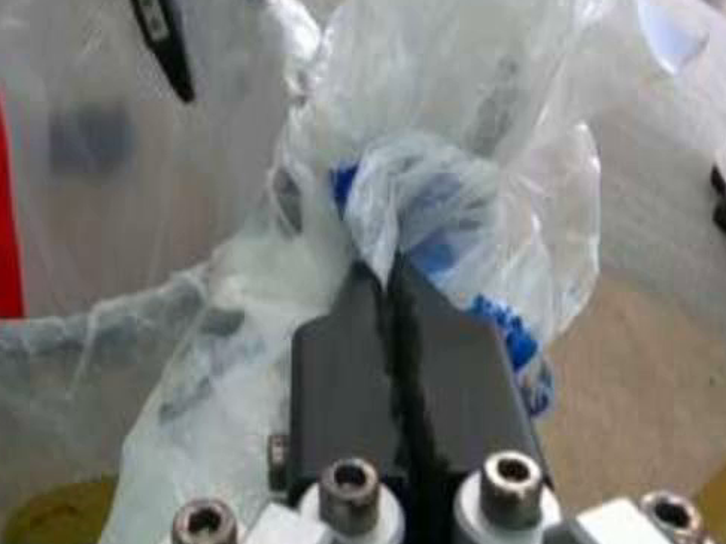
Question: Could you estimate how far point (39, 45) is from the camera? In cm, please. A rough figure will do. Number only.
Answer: 40

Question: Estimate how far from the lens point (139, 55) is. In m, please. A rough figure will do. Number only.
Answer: 0.42

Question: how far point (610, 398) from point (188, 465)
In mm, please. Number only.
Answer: 1026

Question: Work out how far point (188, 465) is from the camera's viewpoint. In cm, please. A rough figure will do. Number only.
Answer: 13

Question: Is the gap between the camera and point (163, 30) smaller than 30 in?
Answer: Yes

